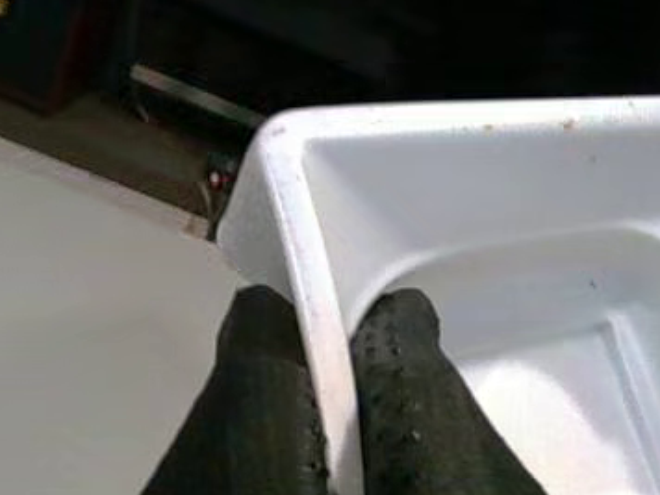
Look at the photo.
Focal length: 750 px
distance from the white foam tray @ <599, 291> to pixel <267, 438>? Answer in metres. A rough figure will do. 0.08 m
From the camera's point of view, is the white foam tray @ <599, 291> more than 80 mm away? yes
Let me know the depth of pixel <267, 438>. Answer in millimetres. 63 mm
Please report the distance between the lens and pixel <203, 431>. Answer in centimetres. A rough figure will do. 6 cm
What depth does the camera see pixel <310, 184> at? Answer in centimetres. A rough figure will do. 9 cm
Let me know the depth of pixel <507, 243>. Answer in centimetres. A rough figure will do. 11 cm
